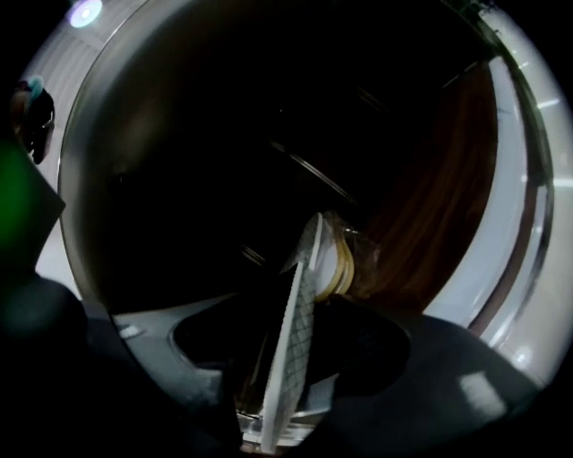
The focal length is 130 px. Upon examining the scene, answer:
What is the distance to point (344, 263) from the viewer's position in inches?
5.74
